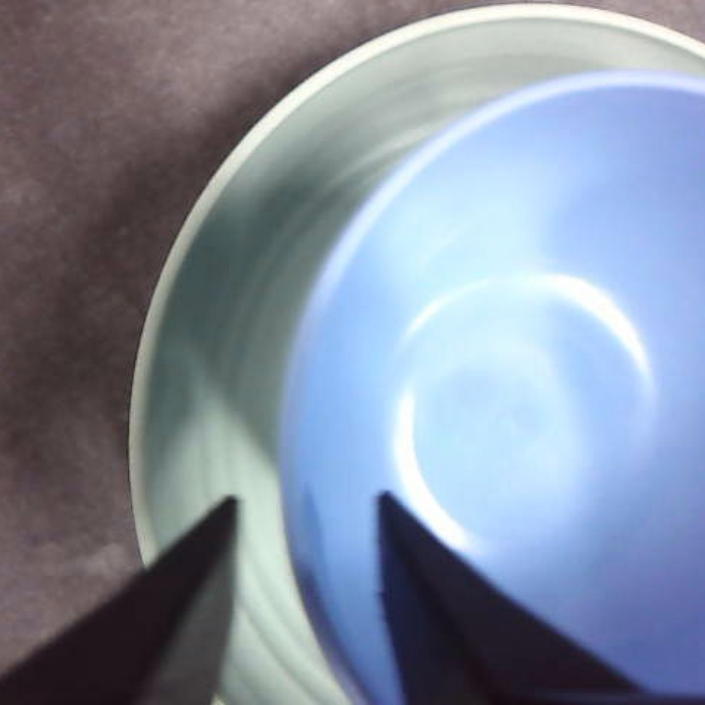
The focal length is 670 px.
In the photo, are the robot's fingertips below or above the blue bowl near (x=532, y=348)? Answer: The robot's fingertips appear below the blue bowl near (x=532, y=348) in the photo.
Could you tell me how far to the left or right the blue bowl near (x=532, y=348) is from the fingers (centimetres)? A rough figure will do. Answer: Approximately 6 cm right.
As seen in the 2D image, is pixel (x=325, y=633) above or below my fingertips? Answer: In the 2D image, pixel (x=325, y=633) is below the fingertips.
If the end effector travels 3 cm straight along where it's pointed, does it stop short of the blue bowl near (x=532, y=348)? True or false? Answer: true
